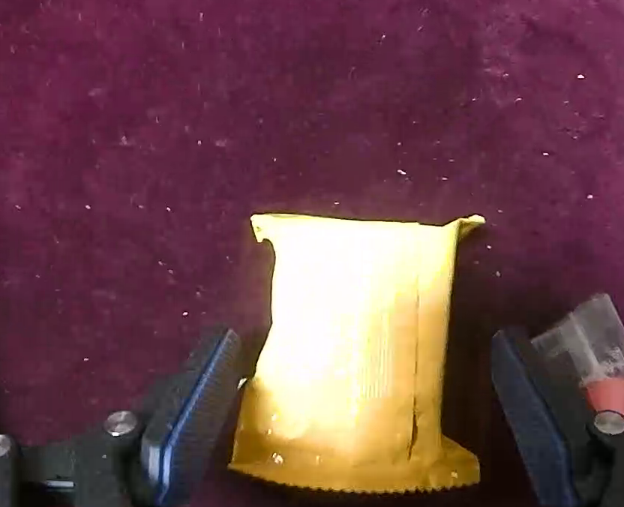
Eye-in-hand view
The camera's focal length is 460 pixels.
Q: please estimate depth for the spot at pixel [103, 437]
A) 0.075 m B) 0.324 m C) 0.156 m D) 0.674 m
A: A)
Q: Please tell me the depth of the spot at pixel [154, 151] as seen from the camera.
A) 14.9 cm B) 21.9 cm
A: A)
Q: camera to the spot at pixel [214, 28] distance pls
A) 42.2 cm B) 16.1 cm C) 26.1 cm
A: B)
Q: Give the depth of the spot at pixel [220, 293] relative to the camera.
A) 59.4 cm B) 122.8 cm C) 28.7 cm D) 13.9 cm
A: D)
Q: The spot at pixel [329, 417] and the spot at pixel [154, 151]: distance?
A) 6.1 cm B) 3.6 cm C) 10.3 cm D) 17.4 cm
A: C)
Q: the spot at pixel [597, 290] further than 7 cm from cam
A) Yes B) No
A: A)
